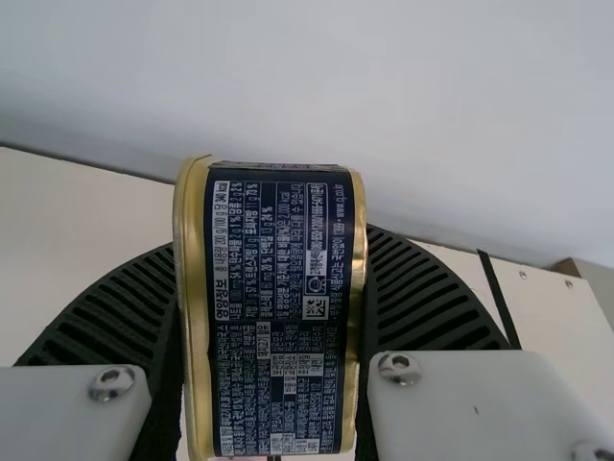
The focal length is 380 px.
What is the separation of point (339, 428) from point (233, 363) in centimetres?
3.7

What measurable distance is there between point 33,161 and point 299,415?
1.019 feet

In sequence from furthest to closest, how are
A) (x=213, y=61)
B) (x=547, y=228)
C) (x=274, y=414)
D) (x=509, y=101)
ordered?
(x=547, y=228) → (x=509, y=101) → (x=213, y=61) → (x=274, y=414)

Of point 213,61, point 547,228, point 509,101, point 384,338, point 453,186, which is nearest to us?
point 384,338

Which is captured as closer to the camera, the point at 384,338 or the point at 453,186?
the point at 384,338

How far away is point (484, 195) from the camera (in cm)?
50.9

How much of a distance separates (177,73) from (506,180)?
40.9 centimetres

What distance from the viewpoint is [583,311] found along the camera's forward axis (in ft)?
2.025

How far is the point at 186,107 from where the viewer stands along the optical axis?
0.358 meters

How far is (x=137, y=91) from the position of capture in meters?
0.340

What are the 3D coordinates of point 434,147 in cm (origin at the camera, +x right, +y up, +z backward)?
(14.6, 8.8, -42.8)

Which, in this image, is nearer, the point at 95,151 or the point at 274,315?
the point at 274,315

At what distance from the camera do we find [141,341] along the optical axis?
0.082 meters

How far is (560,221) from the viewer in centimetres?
57.2

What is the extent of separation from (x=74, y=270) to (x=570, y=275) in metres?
0.762

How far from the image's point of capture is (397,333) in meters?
0.084

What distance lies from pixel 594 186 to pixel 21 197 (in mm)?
641

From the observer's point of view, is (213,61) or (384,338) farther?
(213,61)

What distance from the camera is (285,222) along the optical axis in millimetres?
94

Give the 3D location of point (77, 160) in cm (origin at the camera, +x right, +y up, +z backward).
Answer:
(-21.2, 5.9, -34.3)

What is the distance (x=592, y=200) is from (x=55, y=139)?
0.663m

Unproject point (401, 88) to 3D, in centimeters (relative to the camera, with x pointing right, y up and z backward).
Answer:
(9.0, 13.0, -35.7)

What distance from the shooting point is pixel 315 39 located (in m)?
0.309
